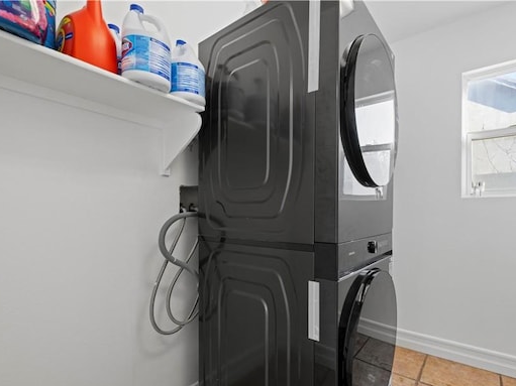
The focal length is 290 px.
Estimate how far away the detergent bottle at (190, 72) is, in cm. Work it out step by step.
Endpoints: (185, 40), (185, 99)
True size ≈ 25.3 cm
Size in the image = 99 − 40 = 59 px
Depth = focal length × true size / size in the image = 290 × 25.3 / 59 = 124.4 cm
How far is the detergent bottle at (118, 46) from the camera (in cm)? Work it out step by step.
Endpoints: (110, 23), (120, 74)
True size ≈ 20.7 cm
Size in the image = √((120 − 110)² + (74 − 23)²) = 52 px
Depth = focal length × true size / size in the image = 290 × 20.7 / 52 = 115.4 cm
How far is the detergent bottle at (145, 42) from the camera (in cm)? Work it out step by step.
Endpoints: (142, 7), (142, 84)
True size ≈ 28.1 cm
Size in the image = 84 − 7 = 77 px
Depth = focal length × true size / size in the image = 290 × 28.1 / 77 = 105.8 cm
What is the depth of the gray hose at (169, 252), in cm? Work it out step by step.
Endpoints: (191, 211), (191, 273)
True size ≈ 30.5 cm
Size in the image = 273 − 211 = 62 px
Depth = focal length × true size / size in the image = 290 × 30.5 / 62 = 142.7 cm
